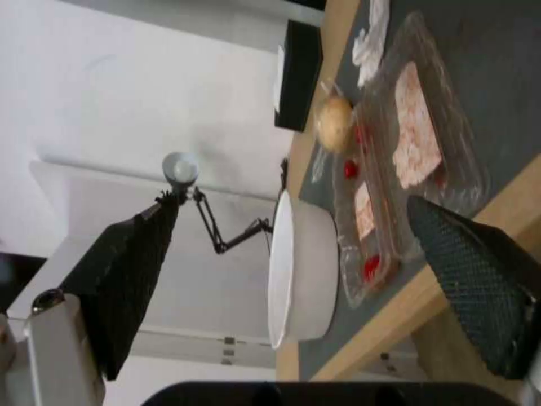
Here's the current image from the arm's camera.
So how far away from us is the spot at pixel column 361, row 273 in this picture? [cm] Maybe 37.3 centimeters.
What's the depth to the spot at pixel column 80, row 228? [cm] About 139.4 centimeters from the camera.
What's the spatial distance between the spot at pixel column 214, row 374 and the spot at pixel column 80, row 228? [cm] Looks like 91.0 centimeters.
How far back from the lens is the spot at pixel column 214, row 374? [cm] That's 111.8 centimeters.
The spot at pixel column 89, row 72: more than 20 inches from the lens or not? yes
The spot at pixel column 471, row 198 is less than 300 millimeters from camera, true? yes
